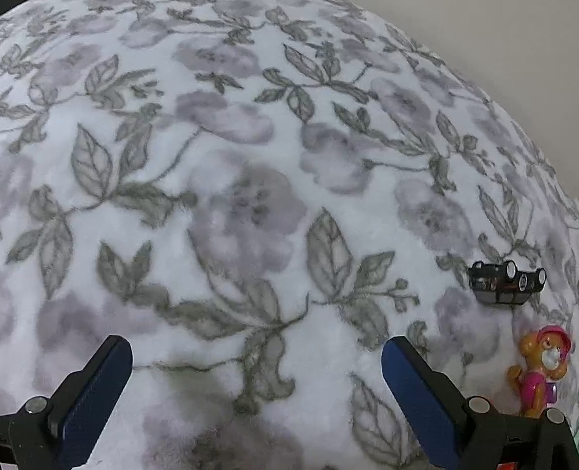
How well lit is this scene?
The light is soft and rather dim, but the floral pattern is still easy to see.

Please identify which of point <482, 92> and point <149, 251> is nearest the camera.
point <149, 251>

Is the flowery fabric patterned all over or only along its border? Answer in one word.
Throughout

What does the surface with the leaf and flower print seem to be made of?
It seems to be made of soft fabric, like a bedsheet or cover.

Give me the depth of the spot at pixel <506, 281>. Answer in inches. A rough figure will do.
~6 inches

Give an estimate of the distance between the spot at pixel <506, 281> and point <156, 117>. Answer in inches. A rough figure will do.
~10 inches

